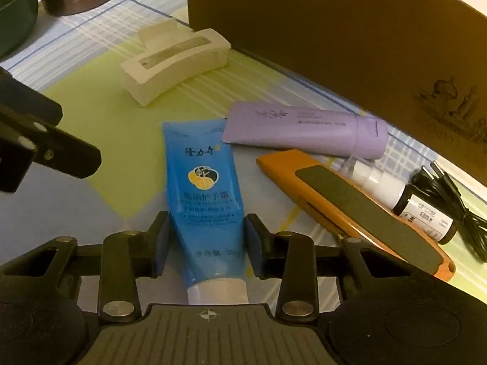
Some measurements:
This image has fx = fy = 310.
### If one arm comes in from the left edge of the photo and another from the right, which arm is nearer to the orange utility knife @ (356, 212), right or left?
right

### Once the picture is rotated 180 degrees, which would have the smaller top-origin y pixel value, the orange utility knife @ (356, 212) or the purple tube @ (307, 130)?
the orange utility knife

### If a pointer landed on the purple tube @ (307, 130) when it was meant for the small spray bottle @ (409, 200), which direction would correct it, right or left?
right

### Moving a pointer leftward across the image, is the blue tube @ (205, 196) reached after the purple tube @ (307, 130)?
yes

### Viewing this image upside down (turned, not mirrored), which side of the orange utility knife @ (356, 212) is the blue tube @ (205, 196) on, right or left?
right

